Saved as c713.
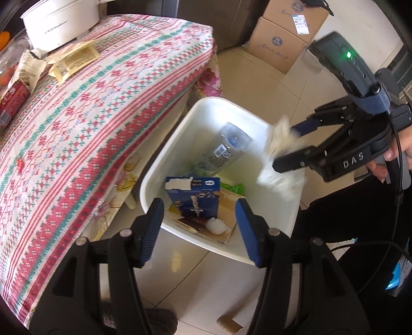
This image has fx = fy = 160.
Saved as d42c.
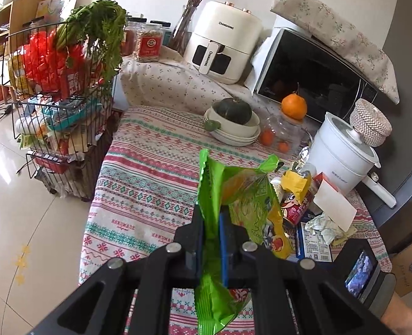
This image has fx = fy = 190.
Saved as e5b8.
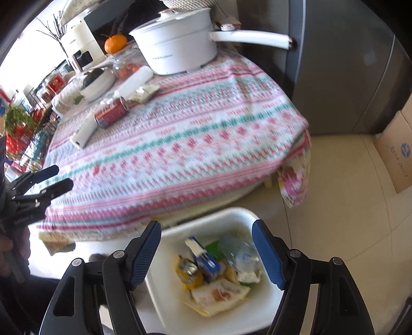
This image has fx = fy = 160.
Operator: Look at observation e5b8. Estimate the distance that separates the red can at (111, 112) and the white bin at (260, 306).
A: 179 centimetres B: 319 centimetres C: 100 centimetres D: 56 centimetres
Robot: D: 56 centimetres
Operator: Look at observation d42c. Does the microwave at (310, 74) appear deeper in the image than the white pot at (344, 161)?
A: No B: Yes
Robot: B: Yes
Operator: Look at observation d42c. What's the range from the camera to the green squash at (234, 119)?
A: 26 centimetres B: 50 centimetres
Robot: B: 50 centimetres
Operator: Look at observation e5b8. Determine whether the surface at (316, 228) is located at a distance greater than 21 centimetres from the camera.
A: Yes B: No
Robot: A: Yes
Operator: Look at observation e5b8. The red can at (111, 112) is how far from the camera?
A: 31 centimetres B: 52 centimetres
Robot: A: 31 centimetres
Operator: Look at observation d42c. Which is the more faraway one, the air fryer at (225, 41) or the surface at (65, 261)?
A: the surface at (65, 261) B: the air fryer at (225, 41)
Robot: B: the air fryer at (225, 41)
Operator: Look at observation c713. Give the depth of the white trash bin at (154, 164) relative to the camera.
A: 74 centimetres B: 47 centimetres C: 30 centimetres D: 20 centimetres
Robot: D: 20 centimetres
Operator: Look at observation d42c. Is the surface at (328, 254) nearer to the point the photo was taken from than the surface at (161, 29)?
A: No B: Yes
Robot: B: Yes
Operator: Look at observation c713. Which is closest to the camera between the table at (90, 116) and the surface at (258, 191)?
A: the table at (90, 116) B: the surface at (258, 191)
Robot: A: the table at (90, 116)
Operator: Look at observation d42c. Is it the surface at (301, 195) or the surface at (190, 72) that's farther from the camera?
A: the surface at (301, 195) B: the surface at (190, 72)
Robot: B: the surface at (190, 72)
